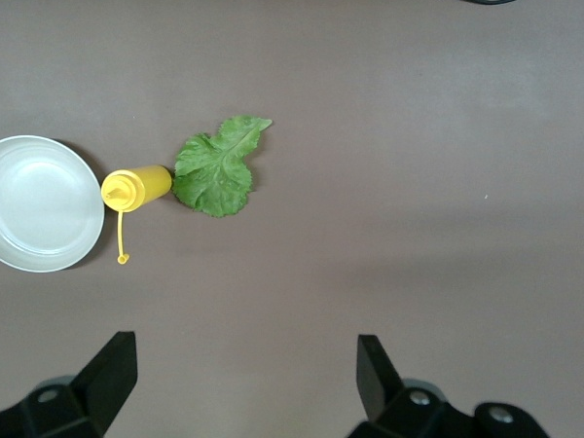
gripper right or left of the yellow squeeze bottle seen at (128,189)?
right
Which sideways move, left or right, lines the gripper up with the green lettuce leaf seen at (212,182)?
left
